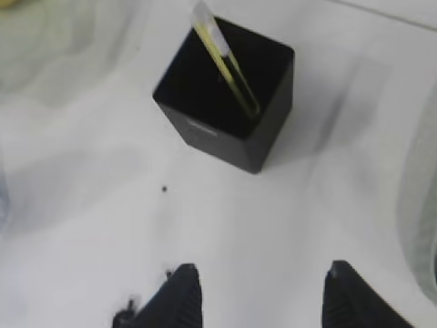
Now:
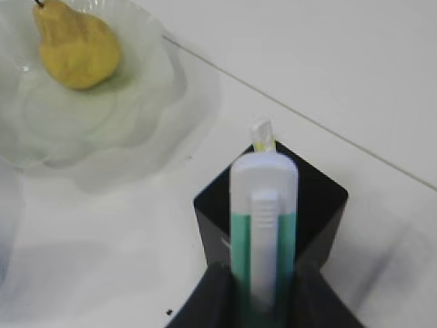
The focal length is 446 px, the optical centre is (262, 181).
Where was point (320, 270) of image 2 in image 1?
[284, 125]
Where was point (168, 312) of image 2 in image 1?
[164, 189]
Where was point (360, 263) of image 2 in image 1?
[321, 106]
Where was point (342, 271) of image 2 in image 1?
[307, 118]
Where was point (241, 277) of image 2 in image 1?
moved
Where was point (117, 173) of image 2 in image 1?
[74, 81]
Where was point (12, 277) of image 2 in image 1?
[16, 200]
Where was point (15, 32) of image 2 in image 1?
out of view
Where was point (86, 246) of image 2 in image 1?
[71, 156]
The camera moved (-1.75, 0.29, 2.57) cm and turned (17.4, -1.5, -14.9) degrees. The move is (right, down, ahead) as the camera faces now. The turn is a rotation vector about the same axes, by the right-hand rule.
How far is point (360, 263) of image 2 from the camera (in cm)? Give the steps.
Same point in image 1: (321, 106)
Lens distortion: small
Without the rotation = (321, 106) rotated by (-17.4, 1.5, 14.9) degrees = (333, 260)
Shift in x = 333 - 360 = -27 px
Pixels from centre = 333 - 262 = 71 px
Depth = (focal length * move right - pixels from centre * move ahead) / shift = (446 * (-1.75) - 71 * 2.57) / (-27) = (-780.5 - 182.47) / (-27) = -962.97 / (-27) = 35.7 cm
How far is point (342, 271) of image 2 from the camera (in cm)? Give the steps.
Same point in image 1: (307, 118)
Lens distortion: small
Without the rotation = (307, 118) rotated by (-17.4, 1.5, 14.9) degrees = (316, 268)
Shift in x = 316 - 342 = -26 px
Pixels from centre = 316 - 262 = 54 px
Depth = (focal length * move right - pixels from centre * move ahead) / shift = (446 * (-1.75) - 54 * 2.57) / (-26) = (-780.5 - 138.78) / (-26) = -919.28 / (-26) = 35.4 cm
